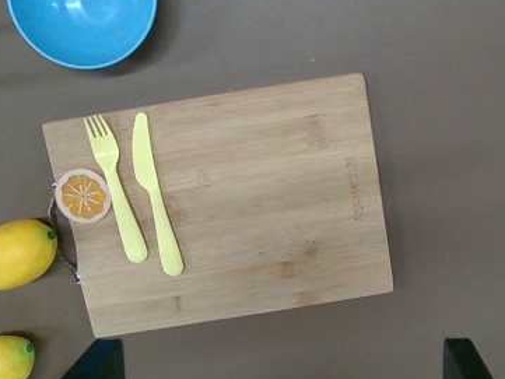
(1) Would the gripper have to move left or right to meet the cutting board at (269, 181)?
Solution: left
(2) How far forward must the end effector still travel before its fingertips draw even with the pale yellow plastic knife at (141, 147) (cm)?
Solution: 38.7 centimetres
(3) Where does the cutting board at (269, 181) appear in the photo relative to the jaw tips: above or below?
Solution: above
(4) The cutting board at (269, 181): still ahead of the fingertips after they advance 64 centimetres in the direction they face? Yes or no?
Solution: no
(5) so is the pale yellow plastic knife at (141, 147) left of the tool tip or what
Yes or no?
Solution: yes
